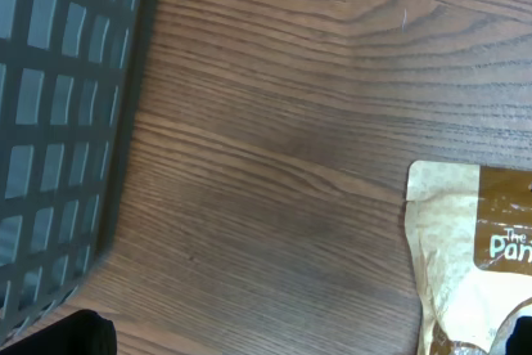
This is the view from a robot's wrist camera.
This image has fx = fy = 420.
- Tapping the basket at x=10, y=148 on its left edge sends it which way, away from the centre or toward the centre of the image?
- Toward the centre
- After flipping this image so left swaps with right, is the basket at x=10, y=148 on the left or right?
- Right
